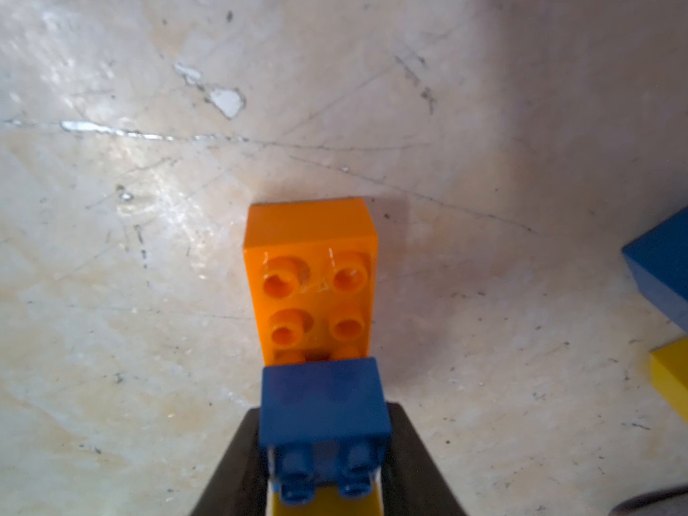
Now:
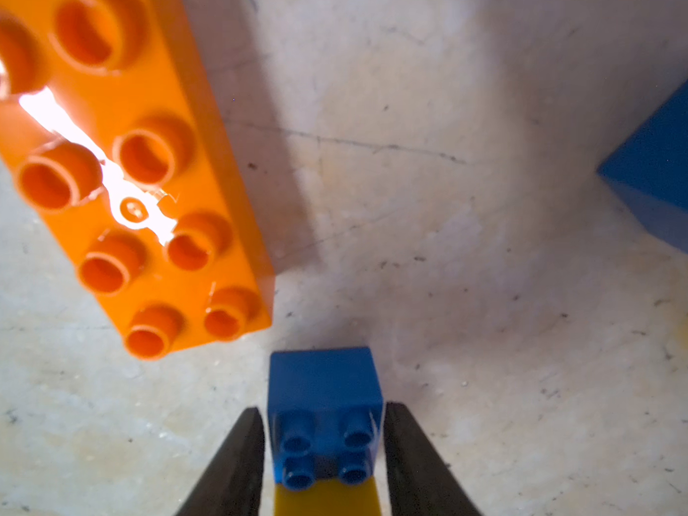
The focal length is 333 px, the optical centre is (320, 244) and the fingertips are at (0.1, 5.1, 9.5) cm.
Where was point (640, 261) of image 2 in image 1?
[630, 312]
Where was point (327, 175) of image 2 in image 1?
[437, 229]
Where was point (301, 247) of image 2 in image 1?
[400, 275]
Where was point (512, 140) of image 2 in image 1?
[573, 223]
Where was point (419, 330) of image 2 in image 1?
[462, 343]
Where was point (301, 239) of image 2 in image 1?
[402, 270]
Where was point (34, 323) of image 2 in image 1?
[170, 308]
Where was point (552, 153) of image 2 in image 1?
[596, 234]
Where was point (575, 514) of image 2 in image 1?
[526, 484]
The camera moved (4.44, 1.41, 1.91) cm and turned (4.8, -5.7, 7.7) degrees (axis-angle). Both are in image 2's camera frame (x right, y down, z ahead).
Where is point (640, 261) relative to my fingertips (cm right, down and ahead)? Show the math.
In image 1: (630, 312)
Lens distortion: small
Without the rotation = (630, 312) rotated by (-4.8, 5.7, -7.7) degrees = (714, 300)
Disparity in x = 714 - 640 = 74 px
Pixels from centre = 714 - 320 = 394 px
Depth = (focal length * move right - pixels from centre * move ahead) / disparity = (333 * 4.44 - 394 * 1.91) / 74 = (1478.52 - 752.54) / 74 = 725.98 / 74 = 9.8 cm
Right of the camera = (x - centre x) * depth / focal length = (640 - 320) * 9.8 / 333 = 9.4 cm
Down from the camera = (y - centre y) * depth / focal length = (261 - 244) * 9.8 / 333 = 0.5 cm
Offset = (right, down, depth) - fingertips = (9.4, 0.5, 9.8) - (0.1, 5.1, 9.5) = (9.3, -4.6, 0.3) cm
Between the fingers? no
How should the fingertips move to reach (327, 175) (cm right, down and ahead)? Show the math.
In image 1: (437, 229)
Lens distortion: small
Without the rotation = (437, 229) rotated by (-4.8, 5.7, -7.7) degrees = (474, 238)
Disparity in x = 474 - 327 = 147 px
Pixels from centre = 474 - 320 = 154 px
Depth = (focal length * move right - pixels from centre * move ahead) / disparity = (333 * 4.44 - 154 * 1.91) / 147 = (1478.52 - 294.14) / 147 = 1184.38 / 147 = 8.1 cm
Right of the camera = (x - centre x) * depth / focal length = (327 - 320) * 8.1 / 333 = 0.2 cm
Down from the camera = (y - centre y) * depth / focal length = (175 - 244) * 8.1 / 333 = -1.7 cm
Offset = (right, down, depth) - fingertips = (0.2, -1.7, 8.1) - (0.1, 5.1, 9.5) = (0.1, -6.8, -1.4) cm
Between the fingers? no
